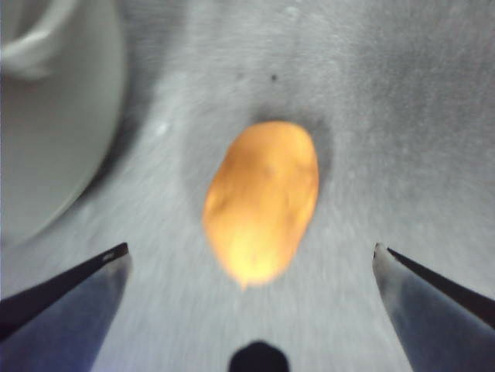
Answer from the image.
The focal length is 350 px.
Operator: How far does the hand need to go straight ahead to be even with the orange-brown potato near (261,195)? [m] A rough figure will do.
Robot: 0.05 metres
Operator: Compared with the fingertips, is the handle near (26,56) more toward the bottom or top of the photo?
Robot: top
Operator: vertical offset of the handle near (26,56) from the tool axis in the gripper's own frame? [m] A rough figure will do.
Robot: up: 0.07 metres
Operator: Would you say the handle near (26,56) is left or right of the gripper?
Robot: left
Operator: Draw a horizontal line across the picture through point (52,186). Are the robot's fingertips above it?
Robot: no
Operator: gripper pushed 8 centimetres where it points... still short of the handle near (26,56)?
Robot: no
